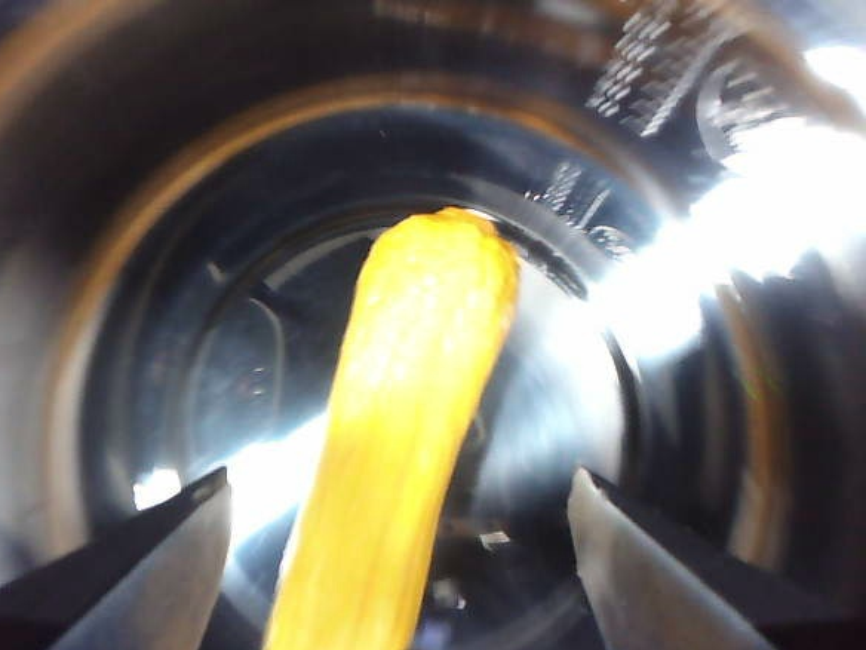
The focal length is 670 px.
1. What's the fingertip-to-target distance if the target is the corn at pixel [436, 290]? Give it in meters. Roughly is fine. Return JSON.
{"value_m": 0.04}
